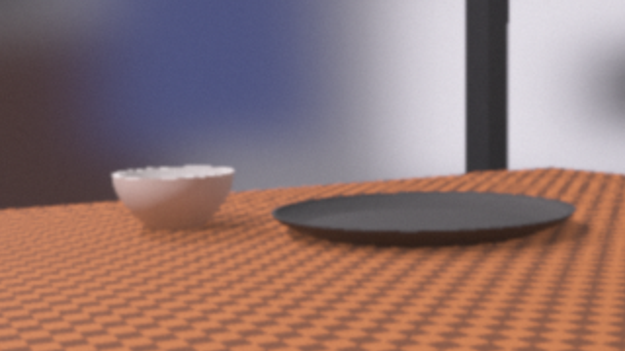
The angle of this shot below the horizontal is 5 degrees.
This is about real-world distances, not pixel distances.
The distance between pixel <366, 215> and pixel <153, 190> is 17 cm.
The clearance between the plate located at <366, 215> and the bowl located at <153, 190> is 4 cm.
